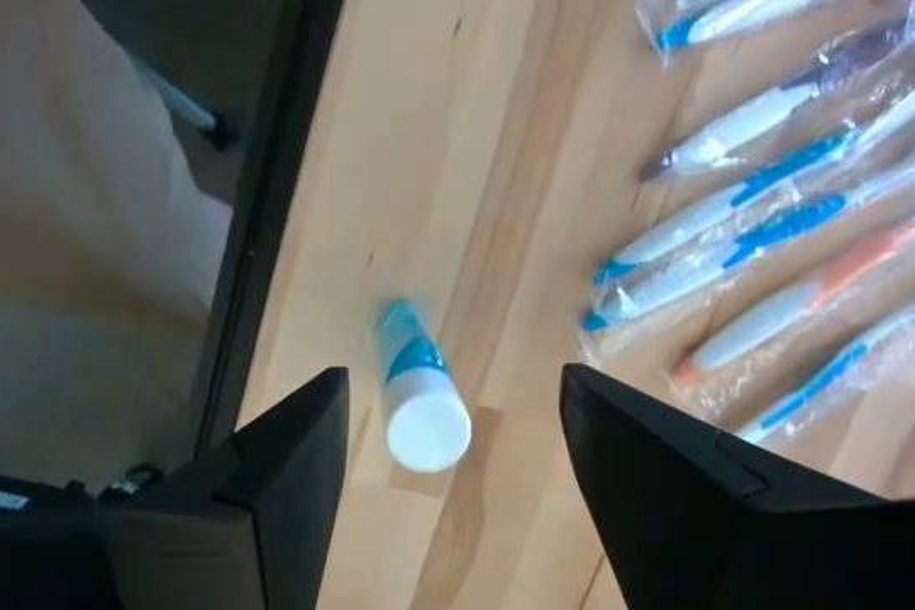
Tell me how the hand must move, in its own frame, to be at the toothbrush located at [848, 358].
right: 7.3 in; down: 2.2 in; forward: 4.9 in
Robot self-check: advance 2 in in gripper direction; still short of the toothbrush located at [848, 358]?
yep
